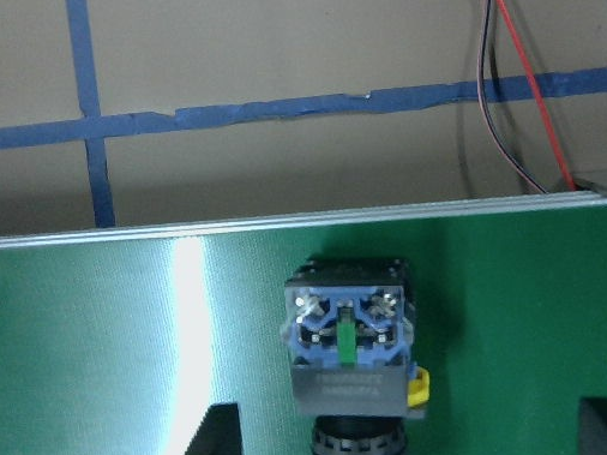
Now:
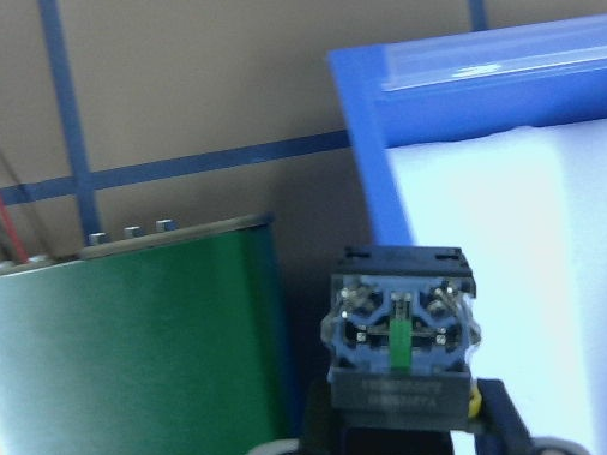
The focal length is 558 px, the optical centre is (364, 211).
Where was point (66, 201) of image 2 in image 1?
[602, 100]
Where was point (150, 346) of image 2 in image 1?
out of view
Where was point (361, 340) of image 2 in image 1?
moved
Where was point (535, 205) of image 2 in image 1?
out of view
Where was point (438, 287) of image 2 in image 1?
moved
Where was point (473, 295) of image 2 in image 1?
moved
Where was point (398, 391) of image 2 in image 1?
moved
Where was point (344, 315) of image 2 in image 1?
moved
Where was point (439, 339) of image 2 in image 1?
moved
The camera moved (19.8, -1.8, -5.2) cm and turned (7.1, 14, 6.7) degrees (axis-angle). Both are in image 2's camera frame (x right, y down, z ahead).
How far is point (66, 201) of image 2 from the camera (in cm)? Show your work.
Match in image 1: (602, 100)
Lens distortion: small
With the camera's turn undone = (602, 100) rotated by (-7.1, -14, -6.7) degrees = (442, 159)
Shift in x = 442 - 66 = 376 px
Pixels from centre = 442 - 364 = 78 px
Depth = (focal length * move right - pixels from centre * move ahead) / shift = (558 * 19.8 - 78 * (-5.2)) / 376 = (11048.4 - (-405.6)) / 376 = 11454 / 376 = 30.5 cm
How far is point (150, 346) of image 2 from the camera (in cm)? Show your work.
Match in image 1: out of view, so can't triangulate
Depth by eye ~ 24.3 cm
